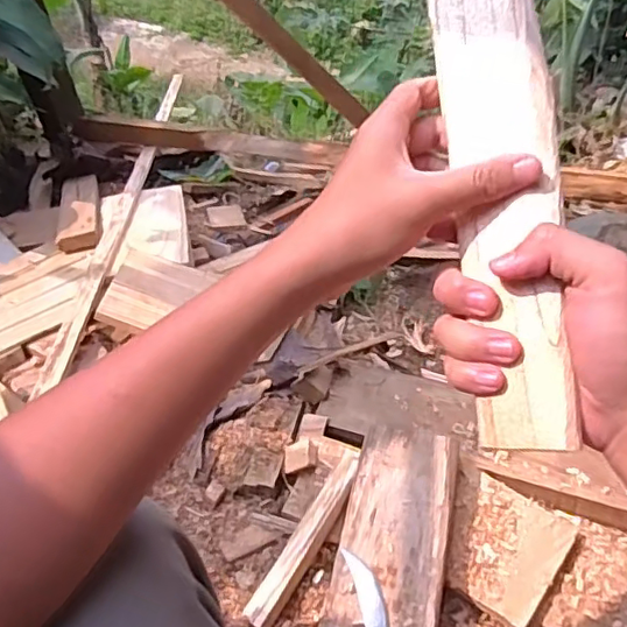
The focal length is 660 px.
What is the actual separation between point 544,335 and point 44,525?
10.23 inches

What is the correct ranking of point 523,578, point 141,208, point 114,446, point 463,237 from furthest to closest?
point 141,208 → point 523,578 → point 463,237 → point 114,446

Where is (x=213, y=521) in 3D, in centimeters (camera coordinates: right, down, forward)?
(-13.3, 27.2, 88.0)

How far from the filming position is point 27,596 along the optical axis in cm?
31.0

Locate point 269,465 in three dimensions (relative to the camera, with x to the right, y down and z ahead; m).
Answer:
(-0.061, 0.205, 0.910)

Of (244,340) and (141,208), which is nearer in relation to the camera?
(244,340)

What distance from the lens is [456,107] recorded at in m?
0.38

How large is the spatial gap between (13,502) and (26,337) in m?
0.83

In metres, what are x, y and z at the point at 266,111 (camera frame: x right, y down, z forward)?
(-0.165, -0.702, 2.249)

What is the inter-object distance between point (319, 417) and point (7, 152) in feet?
3.81

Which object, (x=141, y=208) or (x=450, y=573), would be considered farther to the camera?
(x=141, y=208)

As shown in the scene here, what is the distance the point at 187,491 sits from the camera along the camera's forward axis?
90.2 cm

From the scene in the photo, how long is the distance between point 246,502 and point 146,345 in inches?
23.65

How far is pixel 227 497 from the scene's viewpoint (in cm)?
89.4

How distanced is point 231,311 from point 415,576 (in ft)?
1.62

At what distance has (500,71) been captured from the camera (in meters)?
0.36

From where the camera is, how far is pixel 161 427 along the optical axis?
34.0 centimetres

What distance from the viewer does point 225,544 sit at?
0.86 metres

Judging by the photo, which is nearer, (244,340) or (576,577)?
(244,340)

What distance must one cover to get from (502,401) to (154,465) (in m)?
0.18

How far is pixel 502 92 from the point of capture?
1.192ft

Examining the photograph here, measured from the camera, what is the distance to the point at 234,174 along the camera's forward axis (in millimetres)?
1683

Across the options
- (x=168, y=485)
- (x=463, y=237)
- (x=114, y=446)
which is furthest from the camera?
(x=168, y=485)
